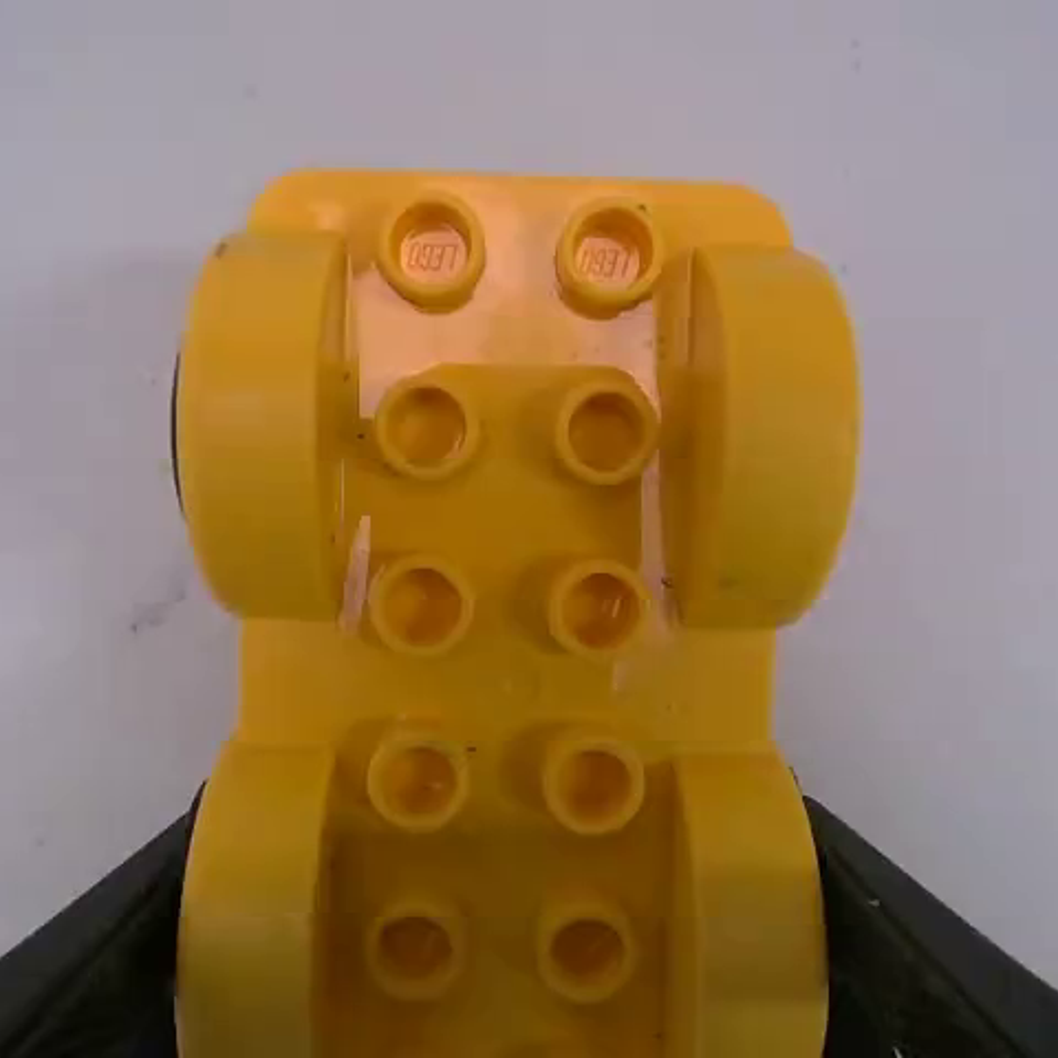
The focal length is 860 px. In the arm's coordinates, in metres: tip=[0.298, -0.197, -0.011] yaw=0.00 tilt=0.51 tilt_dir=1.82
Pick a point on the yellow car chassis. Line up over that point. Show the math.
Yellow car chassis: pixel (510, 706)
Where the gripper would land: (499, 849)
Error right in the image ≈ 0.003 m
Error up in the image ≈ 0.019 m
Image right, in the arm's axes = (cos(yaw), sin(yaw)) = (cos(0.00), sin(0.00)) = (1.000, 0.000)
Image up, in the arm's axes = (-sin(yaw), cos(yaw)) = (0.000, 1.000)
Move = error right * image right + error up * image up = 0.003 * (1.000, 0.000) + 0.019 * (0.000, 1.000) = (0.003, 0.019) m
New position = tip + move = (0.298, -0.197) + (0.003, 0.019) = (0.301, -0.178) m
Distance to move = sqrt(0.003^2 + 0.019^2) = 0.019 m
Lined up before moving (within 0.02 m)? 0.019 < 0.02, so yes
